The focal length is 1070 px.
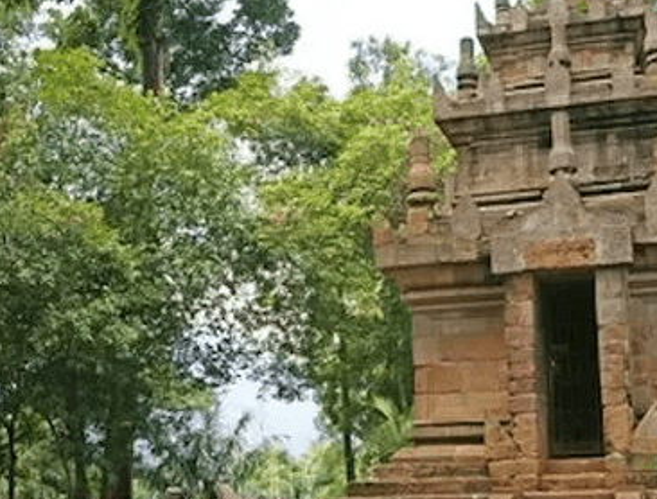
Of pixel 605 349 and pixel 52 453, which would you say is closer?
pixel 605 349

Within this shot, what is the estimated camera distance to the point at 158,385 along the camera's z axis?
68.2ft

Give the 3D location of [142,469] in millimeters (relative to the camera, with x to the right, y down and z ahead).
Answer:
(-4297, 5094, 24860)

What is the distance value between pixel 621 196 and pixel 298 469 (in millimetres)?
26143

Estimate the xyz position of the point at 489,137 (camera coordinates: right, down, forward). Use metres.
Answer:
(1.88, -1.31, 12.55)

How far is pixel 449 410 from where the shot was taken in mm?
11438

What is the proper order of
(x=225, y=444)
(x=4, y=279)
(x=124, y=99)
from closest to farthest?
(x=4, y=279), (x=124, y=99), (x=225, y=444)

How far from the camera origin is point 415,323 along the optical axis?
38.6ft

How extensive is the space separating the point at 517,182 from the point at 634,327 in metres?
2.29

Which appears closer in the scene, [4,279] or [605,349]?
[605,349]

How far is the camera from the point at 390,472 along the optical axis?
10764 mm

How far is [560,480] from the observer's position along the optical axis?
33.0 feet

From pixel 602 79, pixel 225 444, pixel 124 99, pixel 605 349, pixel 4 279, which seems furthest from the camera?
pixel 225 444

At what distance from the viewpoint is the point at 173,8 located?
102 feet

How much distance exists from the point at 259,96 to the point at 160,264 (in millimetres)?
5585

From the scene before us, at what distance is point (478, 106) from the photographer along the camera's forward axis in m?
12.3

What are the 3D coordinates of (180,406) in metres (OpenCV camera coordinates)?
(-3.02, 3.21, 21.97)

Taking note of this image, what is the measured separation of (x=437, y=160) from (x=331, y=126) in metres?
3.17

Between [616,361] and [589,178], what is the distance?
107 inches

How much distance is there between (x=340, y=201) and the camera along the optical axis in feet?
76.6

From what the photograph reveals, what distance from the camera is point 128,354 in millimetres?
20067

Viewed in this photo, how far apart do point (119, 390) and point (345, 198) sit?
20.7ft

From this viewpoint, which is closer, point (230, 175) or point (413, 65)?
point (230, 175)
